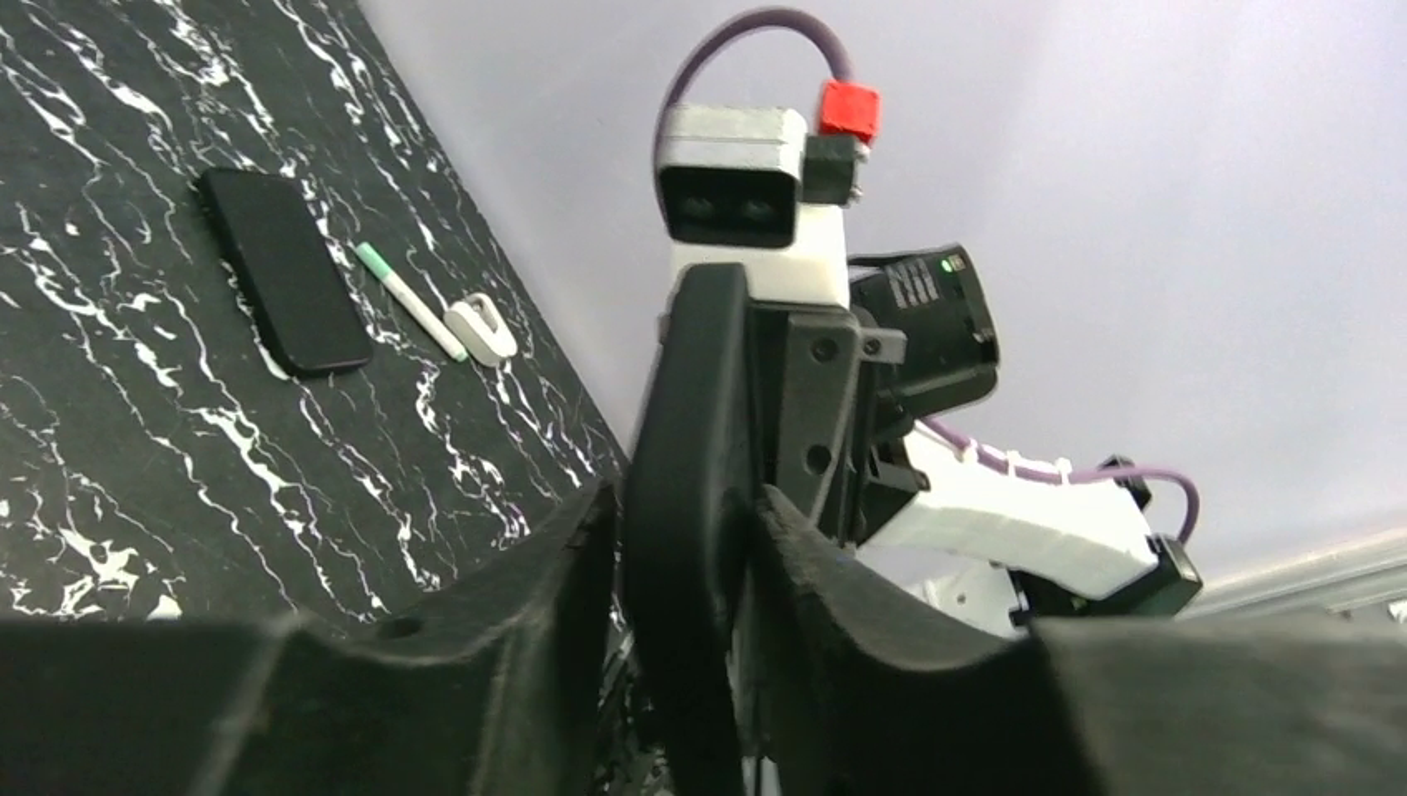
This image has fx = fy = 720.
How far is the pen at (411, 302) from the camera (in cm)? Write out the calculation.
Physical size ≈ 12.3 cm
Edges: (358, 245), (464, 359)
Size in the image = √((464 - 358)² + (359 - 245)²) = 156 px
Distance from the camera = focal length × physical size / size in the image = 720 × 12.3 / 156 = 56.8 cm
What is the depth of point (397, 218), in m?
0.636
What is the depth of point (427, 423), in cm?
56.1
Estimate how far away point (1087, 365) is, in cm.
70.8
